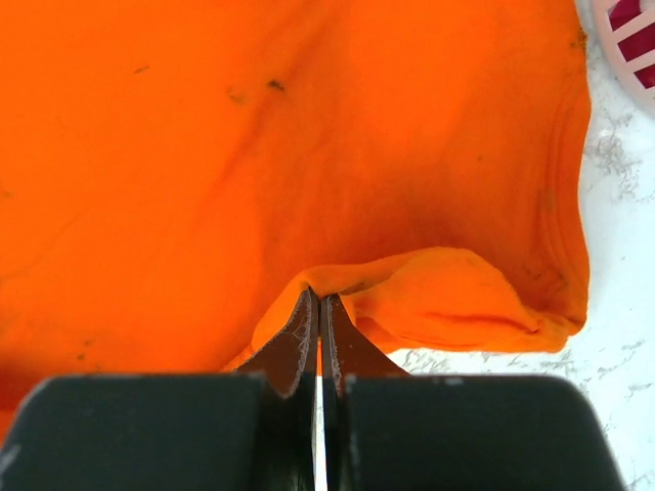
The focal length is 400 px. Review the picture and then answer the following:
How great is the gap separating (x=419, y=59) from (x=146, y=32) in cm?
20.4

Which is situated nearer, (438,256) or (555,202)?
(438,256)

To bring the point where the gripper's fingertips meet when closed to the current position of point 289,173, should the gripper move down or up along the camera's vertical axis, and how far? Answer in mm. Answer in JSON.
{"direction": "up", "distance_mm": 76}

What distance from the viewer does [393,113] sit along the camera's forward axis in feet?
0.955

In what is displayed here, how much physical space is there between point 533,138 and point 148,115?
0.943ft

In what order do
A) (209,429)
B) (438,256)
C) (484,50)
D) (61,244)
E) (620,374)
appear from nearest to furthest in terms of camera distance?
(209,429)
(438,256)
(484,50)
(620,374)
(61,244)

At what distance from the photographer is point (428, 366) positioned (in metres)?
0.314

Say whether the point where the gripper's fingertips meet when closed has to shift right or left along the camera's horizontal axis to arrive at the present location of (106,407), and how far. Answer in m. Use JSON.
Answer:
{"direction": "left", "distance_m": 0.016}

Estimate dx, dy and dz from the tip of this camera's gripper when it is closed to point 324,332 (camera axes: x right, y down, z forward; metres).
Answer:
(0.002, 0.002, -0.043)

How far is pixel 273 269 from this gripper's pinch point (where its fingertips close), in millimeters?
168

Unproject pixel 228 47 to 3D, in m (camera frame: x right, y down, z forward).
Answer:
(-0.072, -0.148, 0.295)

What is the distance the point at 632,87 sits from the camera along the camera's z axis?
10.15 inches

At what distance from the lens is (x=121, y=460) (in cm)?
3.0

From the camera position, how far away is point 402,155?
0.963ft

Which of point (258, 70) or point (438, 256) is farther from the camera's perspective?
point (258, 70)

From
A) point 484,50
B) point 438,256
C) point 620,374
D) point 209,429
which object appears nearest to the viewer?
point 209,429

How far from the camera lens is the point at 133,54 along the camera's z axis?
302mm

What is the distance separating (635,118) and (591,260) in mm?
104

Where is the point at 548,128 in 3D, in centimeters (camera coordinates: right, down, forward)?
(15.7, -8.4, 28.0)

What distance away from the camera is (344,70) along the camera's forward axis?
0.290 m

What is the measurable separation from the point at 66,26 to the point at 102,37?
0.101ft

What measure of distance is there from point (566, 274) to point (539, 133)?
10.4cm

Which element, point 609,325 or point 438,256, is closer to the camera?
point 438,256

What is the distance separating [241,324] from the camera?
1.047ft

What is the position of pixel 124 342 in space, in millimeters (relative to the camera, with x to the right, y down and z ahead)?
(-168, 80, 331)

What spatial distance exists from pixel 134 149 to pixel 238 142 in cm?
8.4

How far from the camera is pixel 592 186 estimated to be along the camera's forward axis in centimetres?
28.8
